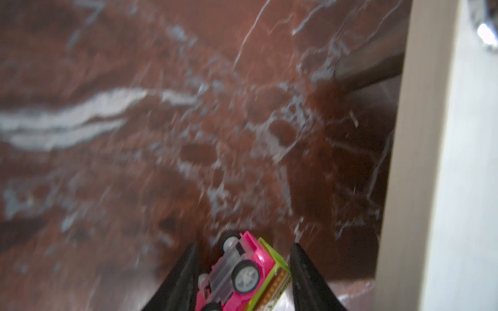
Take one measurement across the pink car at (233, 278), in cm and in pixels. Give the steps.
True span ≈ 2.7 cm
Opposite edges: (212, 265), (255, 293)
Apparent span = √((255 - 212)² + (293 - 265)²) = 51 px
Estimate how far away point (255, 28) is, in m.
0.11
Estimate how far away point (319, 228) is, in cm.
12.2
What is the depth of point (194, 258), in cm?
8.3
